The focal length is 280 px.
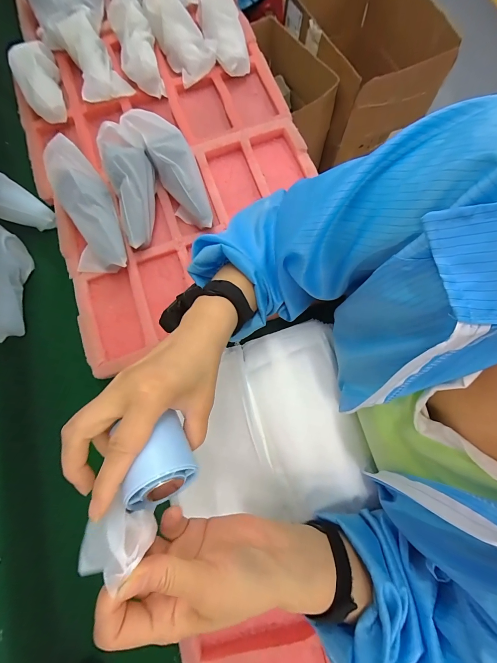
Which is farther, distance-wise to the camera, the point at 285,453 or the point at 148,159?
the point at 148,159

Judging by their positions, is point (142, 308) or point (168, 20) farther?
point (168, 20)

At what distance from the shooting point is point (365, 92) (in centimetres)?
88.1

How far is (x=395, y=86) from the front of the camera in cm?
89.7

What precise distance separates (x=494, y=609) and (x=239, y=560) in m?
0.164

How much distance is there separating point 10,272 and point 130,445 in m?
0.423

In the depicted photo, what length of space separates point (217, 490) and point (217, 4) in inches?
31.69

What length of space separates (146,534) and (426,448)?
8.90 inches

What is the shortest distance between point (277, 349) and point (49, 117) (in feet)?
1.853

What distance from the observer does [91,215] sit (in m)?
0.422

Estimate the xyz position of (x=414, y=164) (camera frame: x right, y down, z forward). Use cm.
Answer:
(11.7, -11.5, 19.7)

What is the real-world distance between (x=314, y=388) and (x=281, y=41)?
3.786 ft

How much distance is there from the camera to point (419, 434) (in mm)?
240

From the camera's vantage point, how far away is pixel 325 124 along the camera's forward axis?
0.969m

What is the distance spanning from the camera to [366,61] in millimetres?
1168

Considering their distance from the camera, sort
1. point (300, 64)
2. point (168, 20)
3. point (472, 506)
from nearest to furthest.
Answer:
1. point (472, 506)
2. point (168, 20)
3. point (300, 64)

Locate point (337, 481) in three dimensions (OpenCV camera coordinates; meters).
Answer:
(0.112, 0.191, 0.334)

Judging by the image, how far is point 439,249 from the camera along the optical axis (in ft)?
0.554

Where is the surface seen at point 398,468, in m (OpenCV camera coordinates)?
(0.148, 0.138, 0.262)

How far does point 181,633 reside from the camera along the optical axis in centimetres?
16.9

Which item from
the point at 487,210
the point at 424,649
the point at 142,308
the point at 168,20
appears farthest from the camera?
the point at 168,20

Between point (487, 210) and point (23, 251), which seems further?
point (23, 251)

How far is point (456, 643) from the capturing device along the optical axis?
193 millimetres
